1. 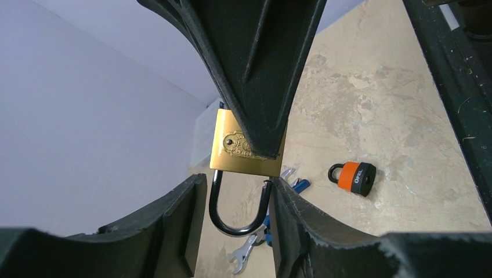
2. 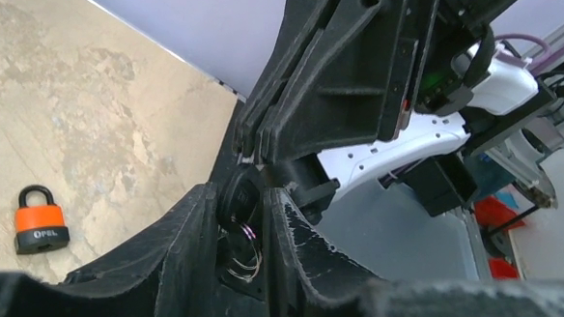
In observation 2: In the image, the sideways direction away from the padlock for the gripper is right.
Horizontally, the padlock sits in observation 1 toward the right.
